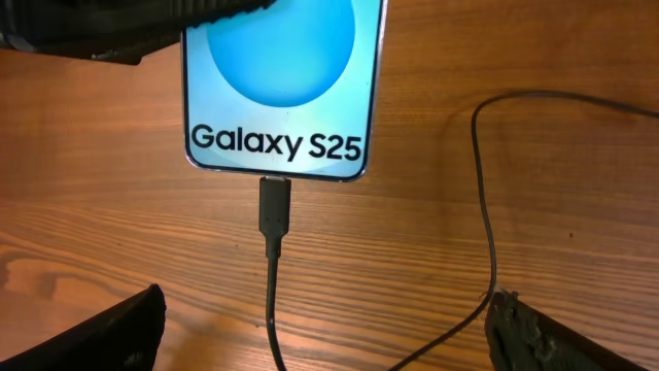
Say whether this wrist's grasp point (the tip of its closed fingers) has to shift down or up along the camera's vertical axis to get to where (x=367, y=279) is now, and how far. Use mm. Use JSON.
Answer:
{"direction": "down", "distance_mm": 67}

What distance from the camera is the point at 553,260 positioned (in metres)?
0.302

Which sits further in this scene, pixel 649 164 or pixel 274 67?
pixel 649 164

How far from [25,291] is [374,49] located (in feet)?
2.332

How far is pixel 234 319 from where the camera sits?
0.410 meters

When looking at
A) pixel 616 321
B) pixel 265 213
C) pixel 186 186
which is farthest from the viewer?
pixel 186 186

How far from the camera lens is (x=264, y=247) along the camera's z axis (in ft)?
1.324

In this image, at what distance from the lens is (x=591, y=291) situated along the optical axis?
0.953 ft

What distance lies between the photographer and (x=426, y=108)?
352mm

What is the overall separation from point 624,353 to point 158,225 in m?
0.526

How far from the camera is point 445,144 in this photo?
343 mm

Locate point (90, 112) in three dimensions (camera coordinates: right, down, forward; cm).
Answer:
(-37.9, -11.5, 53.1)

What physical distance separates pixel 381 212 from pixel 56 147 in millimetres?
554

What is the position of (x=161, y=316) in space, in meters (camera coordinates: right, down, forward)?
(-0.047, 0.038, 0.094)

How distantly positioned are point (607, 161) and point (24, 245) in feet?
2.675

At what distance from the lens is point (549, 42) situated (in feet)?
1.043

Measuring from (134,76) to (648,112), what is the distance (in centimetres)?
61.9

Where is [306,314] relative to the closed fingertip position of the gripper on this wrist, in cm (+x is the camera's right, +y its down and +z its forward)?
(-2.2, 11.3, 28.4)

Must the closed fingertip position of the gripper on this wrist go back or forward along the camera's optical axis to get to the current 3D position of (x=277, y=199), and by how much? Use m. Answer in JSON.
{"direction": "forward", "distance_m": 0.039}

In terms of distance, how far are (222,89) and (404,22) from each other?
31.2cm

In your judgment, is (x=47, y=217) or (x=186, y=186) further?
(x=47, y=217)

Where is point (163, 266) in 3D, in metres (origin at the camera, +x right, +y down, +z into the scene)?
(-0.223, 0.112, 0.455)

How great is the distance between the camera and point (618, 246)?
28.7 cm

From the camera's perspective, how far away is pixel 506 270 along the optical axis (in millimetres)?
314

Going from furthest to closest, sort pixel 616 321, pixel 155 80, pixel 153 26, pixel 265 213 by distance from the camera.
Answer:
pixel 155 80 → pixel 616 321 → pixel 265 213 → pixel 153 26

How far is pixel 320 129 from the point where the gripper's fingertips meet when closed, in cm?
6.1

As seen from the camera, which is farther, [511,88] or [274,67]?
[511,88]
